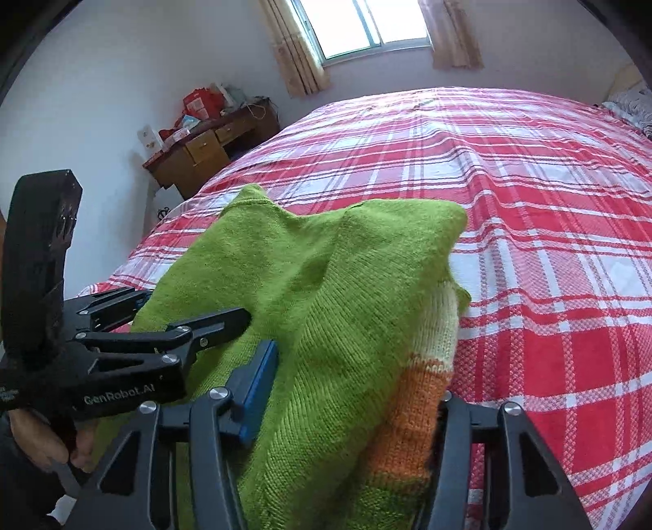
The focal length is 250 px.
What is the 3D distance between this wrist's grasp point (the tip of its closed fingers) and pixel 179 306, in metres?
0.096

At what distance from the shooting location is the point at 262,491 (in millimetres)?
57

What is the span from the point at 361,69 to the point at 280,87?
2.394 ft

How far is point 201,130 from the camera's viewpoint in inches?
51.38

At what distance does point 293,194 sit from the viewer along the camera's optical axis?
11.41 inches

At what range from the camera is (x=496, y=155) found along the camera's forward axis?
220mm

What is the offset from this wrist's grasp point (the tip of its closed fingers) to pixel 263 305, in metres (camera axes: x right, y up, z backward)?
(-0.037, 0.023, -0.008)

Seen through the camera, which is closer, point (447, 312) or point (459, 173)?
point (447, 312)

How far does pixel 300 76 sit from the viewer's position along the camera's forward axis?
59.39 inches

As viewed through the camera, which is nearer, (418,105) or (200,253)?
(200,253)

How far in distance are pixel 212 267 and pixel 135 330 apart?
70 mm

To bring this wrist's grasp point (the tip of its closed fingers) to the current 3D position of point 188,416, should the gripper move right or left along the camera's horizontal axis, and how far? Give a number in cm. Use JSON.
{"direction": "left", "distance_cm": 4.7}

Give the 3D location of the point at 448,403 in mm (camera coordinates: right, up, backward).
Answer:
(41, -42, -71)

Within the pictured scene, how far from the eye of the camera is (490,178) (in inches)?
7.34

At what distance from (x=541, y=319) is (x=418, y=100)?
0.762 m

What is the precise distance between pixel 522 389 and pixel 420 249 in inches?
2.97

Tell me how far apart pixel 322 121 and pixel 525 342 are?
790 mm

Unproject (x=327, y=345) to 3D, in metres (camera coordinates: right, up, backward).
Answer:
(0.000, -0.022, -0.083)

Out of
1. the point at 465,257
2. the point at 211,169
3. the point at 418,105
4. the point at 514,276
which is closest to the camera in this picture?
the point at 514,276

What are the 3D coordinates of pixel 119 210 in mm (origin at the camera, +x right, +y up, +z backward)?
(-1488, 502, -1283)

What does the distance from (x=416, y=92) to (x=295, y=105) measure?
1.457 metres

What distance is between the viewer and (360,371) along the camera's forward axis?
73 mm

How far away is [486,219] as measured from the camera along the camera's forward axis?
0.491 ft

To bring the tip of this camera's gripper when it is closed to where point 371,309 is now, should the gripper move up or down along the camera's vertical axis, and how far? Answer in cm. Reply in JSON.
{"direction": "up", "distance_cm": 2.7}

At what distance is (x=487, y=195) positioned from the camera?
164 mm

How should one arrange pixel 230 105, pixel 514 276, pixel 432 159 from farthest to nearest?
pixel 230 105, pixel 432 159, pixel 514 276

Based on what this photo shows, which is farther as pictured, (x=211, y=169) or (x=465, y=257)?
(x=211, y=169)
